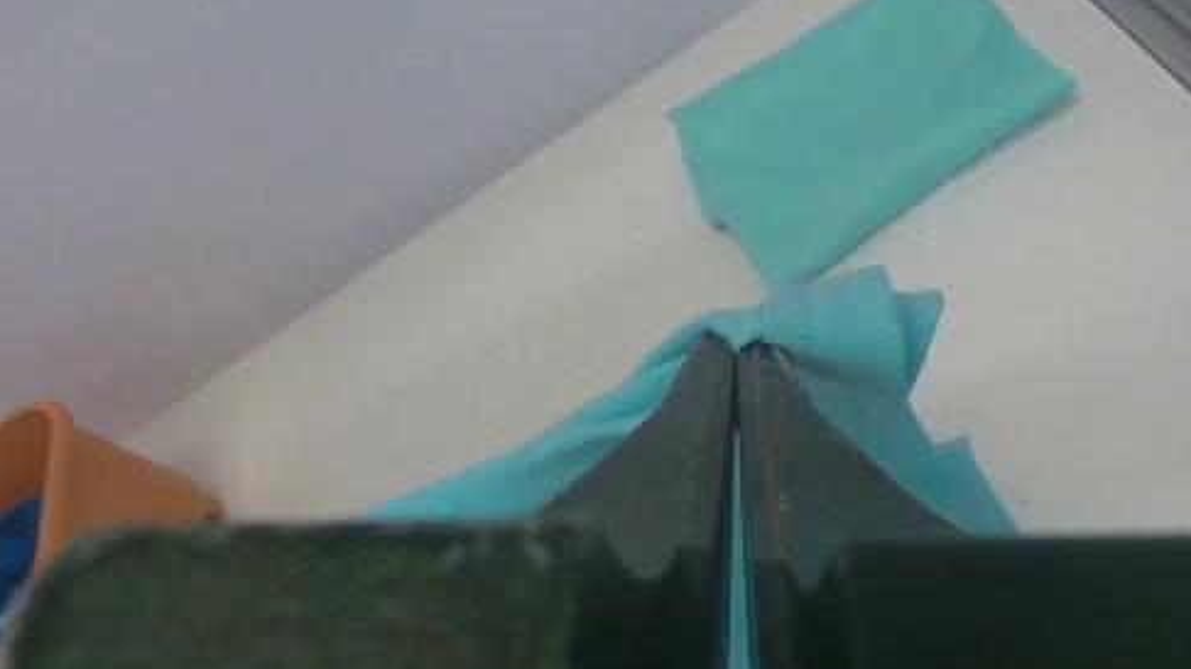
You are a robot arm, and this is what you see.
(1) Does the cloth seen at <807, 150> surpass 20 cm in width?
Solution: yes
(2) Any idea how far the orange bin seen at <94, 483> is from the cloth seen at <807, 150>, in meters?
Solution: Just about 0.607 m.
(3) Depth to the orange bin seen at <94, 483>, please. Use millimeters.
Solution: Around 727 mm.
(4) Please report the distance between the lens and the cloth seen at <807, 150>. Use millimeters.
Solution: Estimated at 764 mm.
